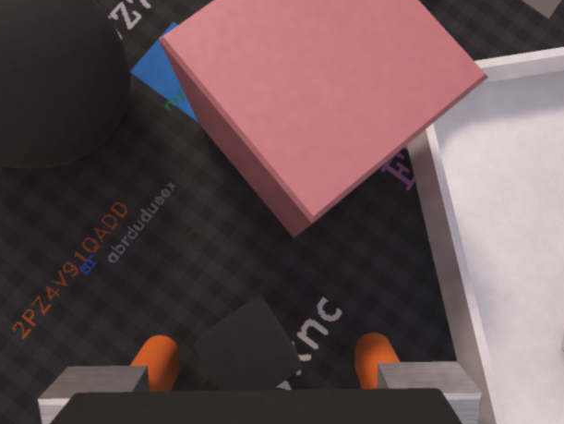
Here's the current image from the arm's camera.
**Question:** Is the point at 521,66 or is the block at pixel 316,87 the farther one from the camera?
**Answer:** the point at 521,66

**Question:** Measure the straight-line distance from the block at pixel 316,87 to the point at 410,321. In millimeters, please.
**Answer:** 105 millimetres

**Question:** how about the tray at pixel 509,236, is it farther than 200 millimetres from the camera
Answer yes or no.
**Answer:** no

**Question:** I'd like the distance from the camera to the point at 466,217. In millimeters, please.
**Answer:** 156 millimetres

